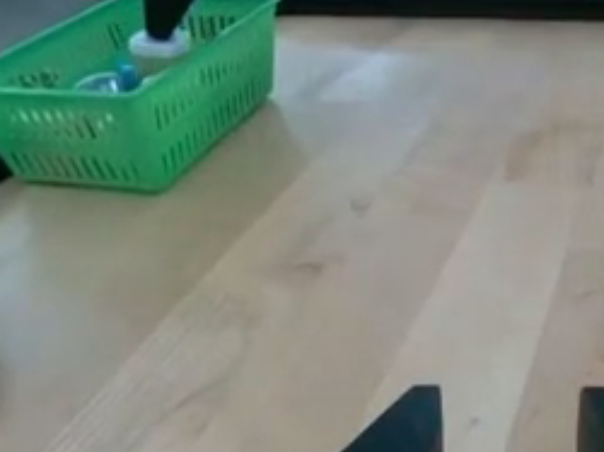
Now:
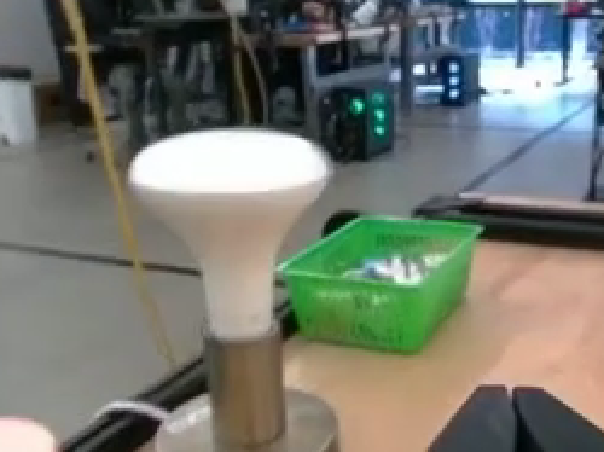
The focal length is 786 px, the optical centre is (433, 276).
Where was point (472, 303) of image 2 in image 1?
[273, 110]
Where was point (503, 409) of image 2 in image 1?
on the gripper
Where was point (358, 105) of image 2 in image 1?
out of view
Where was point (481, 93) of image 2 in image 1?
out of view
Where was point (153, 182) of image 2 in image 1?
out of view
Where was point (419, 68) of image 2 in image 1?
out of view
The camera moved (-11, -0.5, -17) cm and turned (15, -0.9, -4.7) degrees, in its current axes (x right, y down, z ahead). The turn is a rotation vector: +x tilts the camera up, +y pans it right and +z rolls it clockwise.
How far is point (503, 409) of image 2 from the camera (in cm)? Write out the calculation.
Match in image 1: it moves with the camera, so can't triangulate
Estimated depth ≈ 9.7 cm
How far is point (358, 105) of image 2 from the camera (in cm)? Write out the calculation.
Match in image 1: out of view, so can't triangulate
Estimated depth ≈ 439.4 cm
